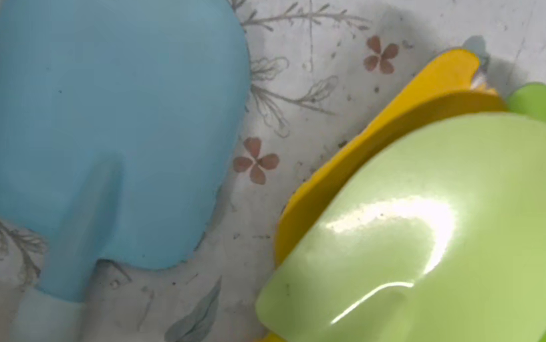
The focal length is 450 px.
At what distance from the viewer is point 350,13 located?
15.9cm

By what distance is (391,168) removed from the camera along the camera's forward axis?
0.122 metres

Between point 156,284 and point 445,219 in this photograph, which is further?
point 156,284

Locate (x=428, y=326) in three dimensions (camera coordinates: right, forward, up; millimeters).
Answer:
(45, 123, -43)

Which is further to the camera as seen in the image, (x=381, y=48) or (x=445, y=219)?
(x=381, y=48)

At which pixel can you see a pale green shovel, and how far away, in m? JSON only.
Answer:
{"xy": [424, 280], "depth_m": 0.123}

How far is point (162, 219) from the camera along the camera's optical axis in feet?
0.448

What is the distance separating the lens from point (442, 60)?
0.420 feet

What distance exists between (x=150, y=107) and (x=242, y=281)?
0.057 m

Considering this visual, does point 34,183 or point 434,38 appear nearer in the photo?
point 34,183

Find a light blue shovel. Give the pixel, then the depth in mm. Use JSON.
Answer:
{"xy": [111, 106], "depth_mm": 140}

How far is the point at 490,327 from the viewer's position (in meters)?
0.122

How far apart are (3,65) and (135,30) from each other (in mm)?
37

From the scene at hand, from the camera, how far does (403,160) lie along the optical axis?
12.2 cm

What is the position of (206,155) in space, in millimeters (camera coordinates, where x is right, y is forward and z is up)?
(-19, 136, 3)

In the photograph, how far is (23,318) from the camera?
130 millimetres

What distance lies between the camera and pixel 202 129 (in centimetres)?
13.7

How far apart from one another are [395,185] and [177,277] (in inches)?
2.93

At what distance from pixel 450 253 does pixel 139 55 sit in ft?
0.345
